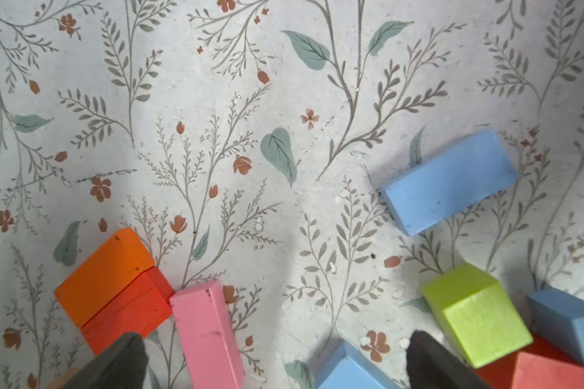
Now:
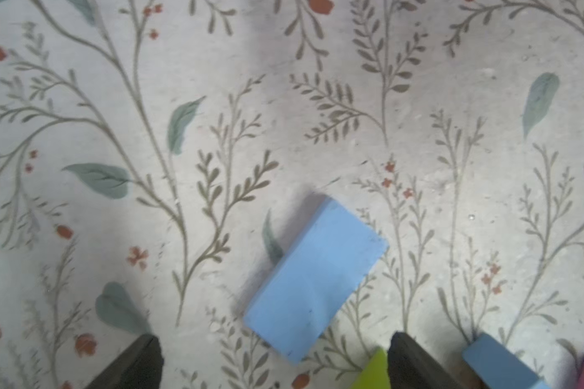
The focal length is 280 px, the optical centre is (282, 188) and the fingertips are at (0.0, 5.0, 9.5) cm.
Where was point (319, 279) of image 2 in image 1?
[455, 182]
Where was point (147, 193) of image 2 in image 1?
[338, 75]
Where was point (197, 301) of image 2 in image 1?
[340, 169]
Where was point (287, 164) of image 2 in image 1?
[453, 97]
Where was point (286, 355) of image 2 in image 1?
[403, 228]
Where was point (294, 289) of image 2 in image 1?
[429, 184]
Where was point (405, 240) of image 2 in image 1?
[521, 191]
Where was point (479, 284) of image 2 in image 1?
[564, 250]
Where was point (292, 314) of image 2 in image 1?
[424, 199]
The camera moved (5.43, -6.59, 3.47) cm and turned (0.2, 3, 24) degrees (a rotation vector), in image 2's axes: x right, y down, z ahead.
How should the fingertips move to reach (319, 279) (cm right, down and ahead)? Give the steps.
Same point in image 1: (455, 182)
Lens distortion: small
Without the rotation = (455, 182) rotated by (-0.2, -3, -24) degrees = (419, 118)
Shift in y = 118 − 279 = -161 px
Pixels from centre = 118 − 188 = -70 px
Depth = (focal length × move down − pixels from centre × move ahead) / shift = (280 × (-6.59) − (-70) × 3.47) / (-161) = (-1845.2 − (-242.9)) / (-161) = -1602.3 / (-161) = 10.0 cm
Right of the camera ≈ 1.3 cm
Down from the camera ≈ 3.1 cm
Offset = (right, down, depth) − fingertips = (1.3, 3.1, 10.0) − (0.0, 5.0, 9.5) = (1.3, -1.9, 0.5) cm
Would the fingertips close on that exact spot? maybe
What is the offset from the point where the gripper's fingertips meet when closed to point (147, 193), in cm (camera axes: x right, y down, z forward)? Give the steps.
Same point in image 1: (338, 75)
Lens distortion: small
Without the rotation = (338, 75) rotated by (-0.2, -3, -24) degrees = (273, 67)
Shift in x = 273 − 147 = 126 px
Pixels from centre = 273 − 282 = -9 px
Depth = (focal length × move right − pixels from centre × move ahead) / shift = (280 × 5.43 − (-9) × 3.47) / 126 = (1520.4 − (-31.23)) / 126 = 1551.63 / 126 = 12.3 cm
Right of the camera = (x − centre x) × depth / focal length = (147 − 282) × 12.3 / 280 = -5.9 cm
Down from the camera = (y − centre y) × depth / focal length = (193 − 188) × 12.3 / 280 = 0.2 cm
Offset = (right, down, depth) − fingertips = (-5.9, 0.2, 12.3) − (0.0, 5.0, 9.5) = (-5.9, -4.8, 2.8) cm
Would the fingertips close on that exact spot? no
